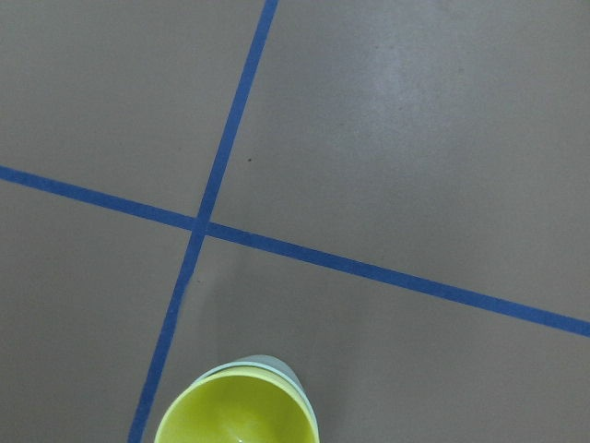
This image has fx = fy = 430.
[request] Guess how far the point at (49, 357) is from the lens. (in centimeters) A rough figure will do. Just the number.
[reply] 31
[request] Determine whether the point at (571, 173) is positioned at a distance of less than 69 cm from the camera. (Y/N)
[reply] Y
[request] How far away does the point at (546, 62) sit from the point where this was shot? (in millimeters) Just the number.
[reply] 330
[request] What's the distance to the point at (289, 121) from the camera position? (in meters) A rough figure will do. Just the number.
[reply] 0.33
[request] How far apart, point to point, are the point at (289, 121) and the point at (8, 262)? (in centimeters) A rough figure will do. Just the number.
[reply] 24
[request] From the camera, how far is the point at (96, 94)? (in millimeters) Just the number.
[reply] 334
